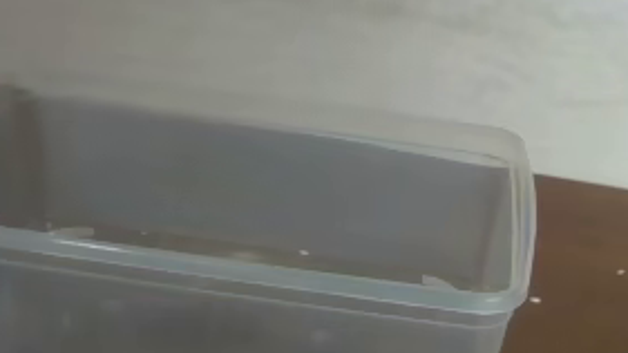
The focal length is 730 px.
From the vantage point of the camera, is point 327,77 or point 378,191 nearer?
point 378,191

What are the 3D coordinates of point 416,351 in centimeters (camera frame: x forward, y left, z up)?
(28.6, -4.2, -7.1)

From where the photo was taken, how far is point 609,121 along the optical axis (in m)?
0.568

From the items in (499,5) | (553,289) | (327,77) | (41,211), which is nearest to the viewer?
(553,289)

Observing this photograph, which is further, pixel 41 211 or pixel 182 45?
pixel 182 45

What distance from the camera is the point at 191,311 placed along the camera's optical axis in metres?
0.308

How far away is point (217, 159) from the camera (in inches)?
18.62

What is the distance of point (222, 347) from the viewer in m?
0.313

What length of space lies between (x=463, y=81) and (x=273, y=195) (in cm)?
21.5

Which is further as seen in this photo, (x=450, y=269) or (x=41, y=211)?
(x=41, y=211)

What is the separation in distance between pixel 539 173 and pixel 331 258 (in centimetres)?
22.9

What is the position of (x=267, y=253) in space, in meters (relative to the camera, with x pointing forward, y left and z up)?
(0.479, 0.028, -0.050)

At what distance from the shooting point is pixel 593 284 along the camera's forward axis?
449mm

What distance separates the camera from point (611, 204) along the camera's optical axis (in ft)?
1.824

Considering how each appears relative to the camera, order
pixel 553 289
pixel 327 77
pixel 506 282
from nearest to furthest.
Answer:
pixel 506 282
pixel 553 289
pixel 327 77

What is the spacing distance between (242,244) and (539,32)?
0.930 ft

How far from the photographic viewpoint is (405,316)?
277 mm

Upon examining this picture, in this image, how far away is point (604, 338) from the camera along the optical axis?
1.303ft

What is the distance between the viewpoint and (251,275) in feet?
0.962

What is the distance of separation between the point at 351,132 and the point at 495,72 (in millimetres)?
194

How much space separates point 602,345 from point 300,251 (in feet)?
0.656

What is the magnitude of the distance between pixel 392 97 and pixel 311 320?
1.184 ft

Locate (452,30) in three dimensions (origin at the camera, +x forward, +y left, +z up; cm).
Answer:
(58.6, -11.3, 11.7)
